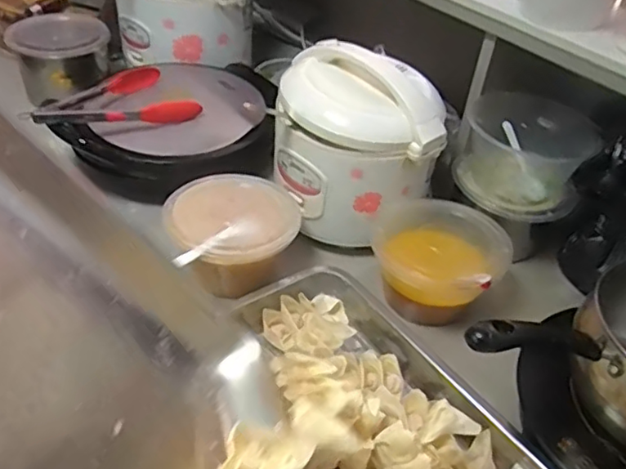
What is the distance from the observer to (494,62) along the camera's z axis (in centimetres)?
79.9

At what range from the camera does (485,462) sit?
1.978 feet

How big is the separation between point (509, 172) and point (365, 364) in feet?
1.076

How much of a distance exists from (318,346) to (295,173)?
243 millimetres

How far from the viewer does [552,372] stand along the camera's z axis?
2.113 ft

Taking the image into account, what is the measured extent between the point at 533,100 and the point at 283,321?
0.465 metres

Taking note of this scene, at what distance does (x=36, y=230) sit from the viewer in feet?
1.482

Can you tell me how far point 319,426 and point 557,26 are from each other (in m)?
0.555

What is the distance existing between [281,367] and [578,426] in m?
0.308

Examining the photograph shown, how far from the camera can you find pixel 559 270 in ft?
2.844

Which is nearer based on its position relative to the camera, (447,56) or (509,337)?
(509,337)

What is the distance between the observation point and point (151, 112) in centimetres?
86.7

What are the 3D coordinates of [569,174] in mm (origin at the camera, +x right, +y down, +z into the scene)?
(334, -78, 780)

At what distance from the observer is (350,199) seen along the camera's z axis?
0.783 m

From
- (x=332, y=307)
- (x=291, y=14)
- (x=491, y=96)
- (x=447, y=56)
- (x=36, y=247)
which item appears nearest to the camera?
(x=36, y=247)

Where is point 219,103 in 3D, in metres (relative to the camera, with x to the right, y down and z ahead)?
(-0.145, -0.203, 0.926)

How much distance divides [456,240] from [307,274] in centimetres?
19.2

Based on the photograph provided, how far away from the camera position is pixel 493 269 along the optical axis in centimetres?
72.1

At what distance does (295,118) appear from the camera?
75.5cm

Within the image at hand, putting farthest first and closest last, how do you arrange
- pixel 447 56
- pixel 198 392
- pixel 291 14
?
pixel 291 14
pixel 447 56
pixel 198 392

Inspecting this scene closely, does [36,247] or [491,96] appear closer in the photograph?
[36,247]

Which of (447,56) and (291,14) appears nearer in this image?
(447,56)

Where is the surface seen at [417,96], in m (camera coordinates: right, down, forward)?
(0.137, -0.183, 0.788)
